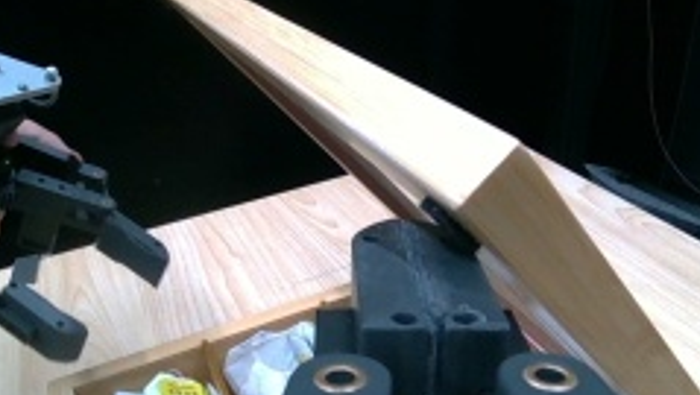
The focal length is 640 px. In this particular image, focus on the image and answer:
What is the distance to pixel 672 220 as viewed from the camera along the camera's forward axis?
5.344ft

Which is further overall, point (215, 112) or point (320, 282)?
point (215, 112)

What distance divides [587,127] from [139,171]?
115.7 centimetres

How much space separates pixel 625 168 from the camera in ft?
5.796

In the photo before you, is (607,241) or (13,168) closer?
(13,168)

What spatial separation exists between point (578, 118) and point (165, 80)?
1.061 m

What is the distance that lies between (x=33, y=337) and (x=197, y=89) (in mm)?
1037

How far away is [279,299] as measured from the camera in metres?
0.484

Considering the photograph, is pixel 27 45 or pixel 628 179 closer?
pixel 27 45

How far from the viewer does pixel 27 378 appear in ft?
1.398

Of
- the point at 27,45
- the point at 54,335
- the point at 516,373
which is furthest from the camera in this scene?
the point at 27,45

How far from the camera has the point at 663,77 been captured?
1618 mm

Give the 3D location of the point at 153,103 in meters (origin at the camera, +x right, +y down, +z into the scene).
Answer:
(-0.375, -0.179, 1.228)

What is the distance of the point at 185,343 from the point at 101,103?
963 mm

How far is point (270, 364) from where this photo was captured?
33.2cm

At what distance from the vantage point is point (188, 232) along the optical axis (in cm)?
58.3

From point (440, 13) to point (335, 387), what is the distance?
145.4 cm

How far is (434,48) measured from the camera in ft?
4.827

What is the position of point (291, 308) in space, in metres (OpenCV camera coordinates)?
(-0.033, 0.063, 0.357)

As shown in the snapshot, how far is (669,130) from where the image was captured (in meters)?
1.663

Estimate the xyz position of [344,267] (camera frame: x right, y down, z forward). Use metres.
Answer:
(-0.005, 0.057, 0.515)

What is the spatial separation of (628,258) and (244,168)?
978mm

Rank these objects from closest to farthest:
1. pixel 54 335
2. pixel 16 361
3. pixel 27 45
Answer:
pixel 54 335
pixel 16 361
pixel 27 45
